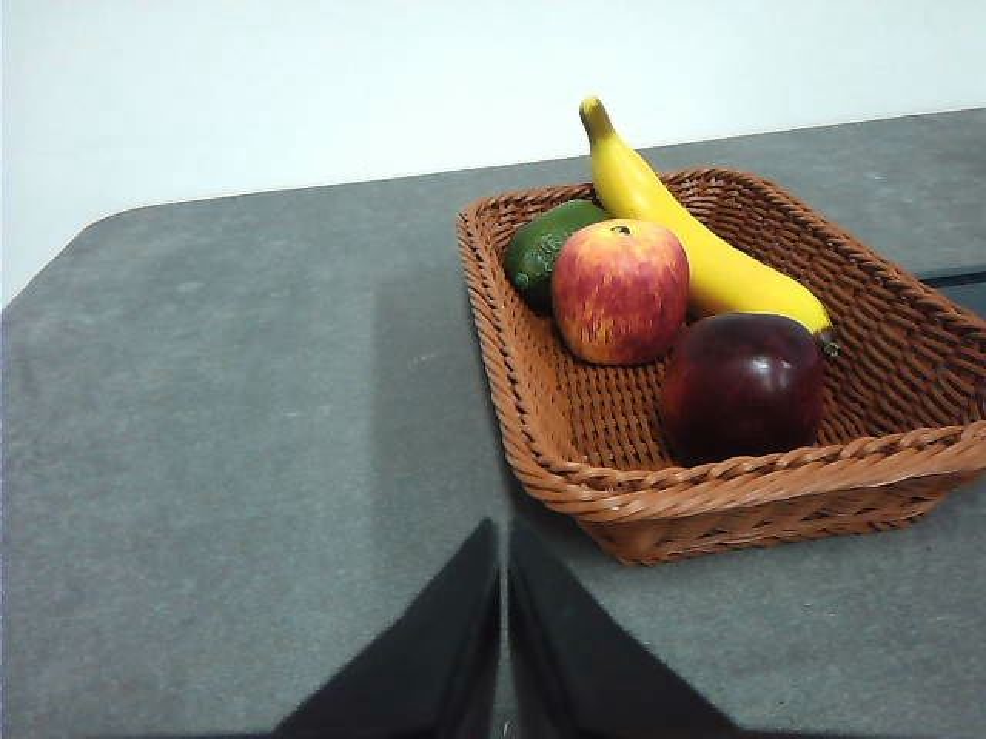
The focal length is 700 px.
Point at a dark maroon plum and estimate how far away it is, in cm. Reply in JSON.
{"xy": [743, 387], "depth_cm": 26.1}
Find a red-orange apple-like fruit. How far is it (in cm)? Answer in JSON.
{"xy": [620, 291], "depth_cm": 32.7}
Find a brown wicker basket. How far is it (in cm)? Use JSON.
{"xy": [724, 499], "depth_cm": 21.0}
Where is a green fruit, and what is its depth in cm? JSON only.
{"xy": [547, 248], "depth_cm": 38.7}
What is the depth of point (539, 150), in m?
0.712
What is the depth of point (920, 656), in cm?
22.7
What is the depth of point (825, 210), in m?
0.551
